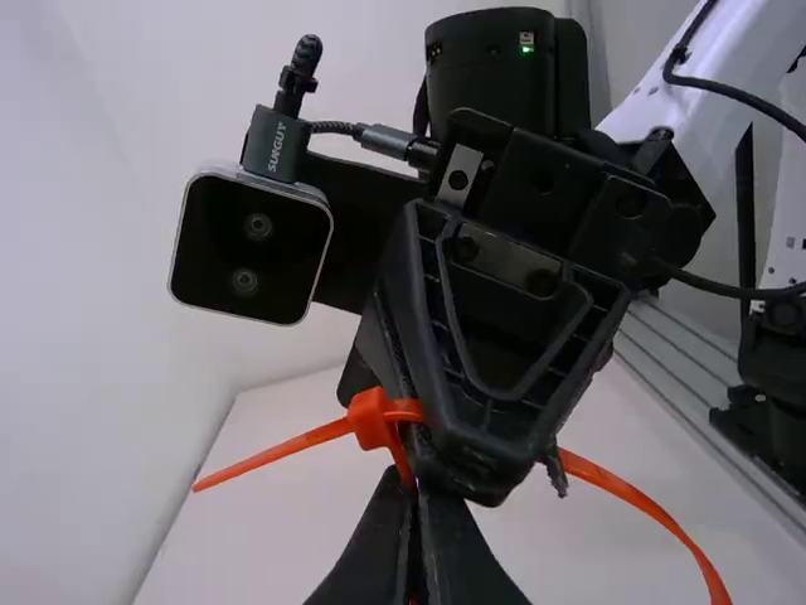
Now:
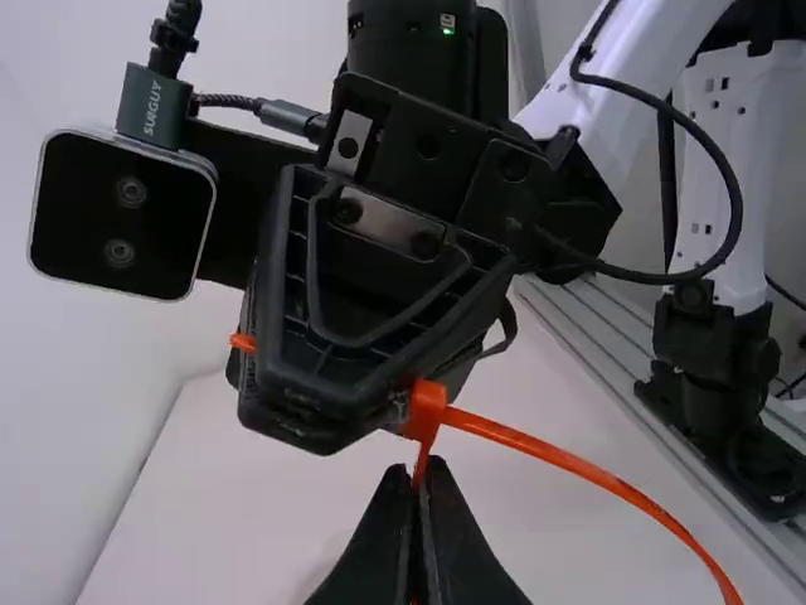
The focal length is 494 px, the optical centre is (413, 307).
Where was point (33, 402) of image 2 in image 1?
[104, 400]
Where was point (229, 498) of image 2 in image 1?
[282, 508]
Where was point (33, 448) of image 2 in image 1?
[102, 444]
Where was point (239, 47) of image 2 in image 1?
hidden
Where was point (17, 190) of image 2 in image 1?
[102, 200]
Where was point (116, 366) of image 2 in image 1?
[179, 371]
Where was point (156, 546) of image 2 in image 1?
[210, 551]
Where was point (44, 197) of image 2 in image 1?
moved
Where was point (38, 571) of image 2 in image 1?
[101, 565]
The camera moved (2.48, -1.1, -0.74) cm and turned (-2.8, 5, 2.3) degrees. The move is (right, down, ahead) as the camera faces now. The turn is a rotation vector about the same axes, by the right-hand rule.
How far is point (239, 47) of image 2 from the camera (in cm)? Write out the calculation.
In image 1: hidden, so can't triangulate
Estimated depth ≈ 78.5 cm
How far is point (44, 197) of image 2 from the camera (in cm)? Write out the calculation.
In image 1: it moved, so can't triangulate
Estimated depth ≈ 13.3 cm
